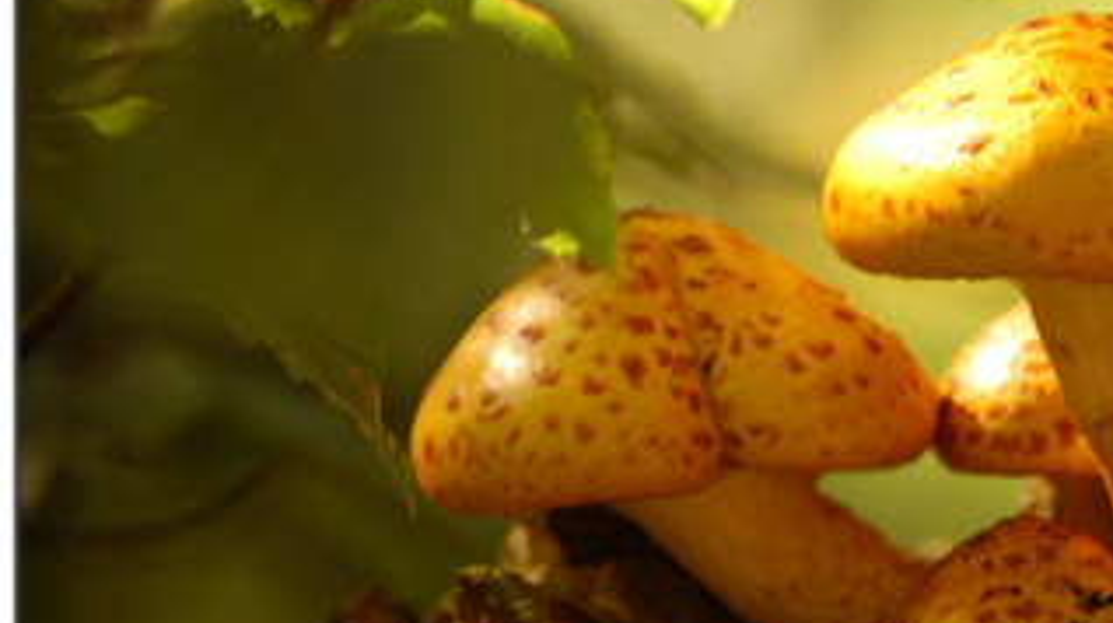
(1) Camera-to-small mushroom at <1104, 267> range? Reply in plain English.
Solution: Somewhere near 21.2 centimetres.
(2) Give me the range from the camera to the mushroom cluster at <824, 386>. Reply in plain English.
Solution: 24.2 centimetres.
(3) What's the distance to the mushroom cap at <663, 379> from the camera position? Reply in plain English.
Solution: The mushroom cap at <663, 379> sits about 23.8 centimetres away.
